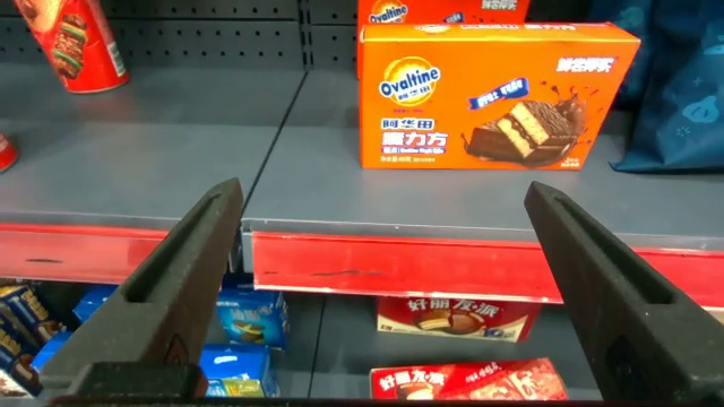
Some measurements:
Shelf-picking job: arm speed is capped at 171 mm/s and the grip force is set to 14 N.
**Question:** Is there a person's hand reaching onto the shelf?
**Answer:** No

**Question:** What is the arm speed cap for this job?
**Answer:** 171 mm/s

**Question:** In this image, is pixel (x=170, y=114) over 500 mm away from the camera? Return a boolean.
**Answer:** false

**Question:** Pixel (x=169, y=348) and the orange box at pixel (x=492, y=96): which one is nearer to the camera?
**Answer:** pixel (x=169, y=348)

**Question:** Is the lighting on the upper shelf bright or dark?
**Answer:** Bright

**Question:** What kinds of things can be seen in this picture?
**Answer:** Snack boxes, a red can, blue packages, shelves, gripper fingers

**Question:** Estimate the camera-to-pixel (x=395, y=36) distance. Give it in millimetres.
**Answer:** 256 mm

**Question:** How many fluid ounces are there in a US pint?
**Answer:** There are 16 US fluid ounces in a US pint.

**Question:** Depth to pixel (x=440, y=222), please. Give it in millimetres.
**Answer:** 257 mm

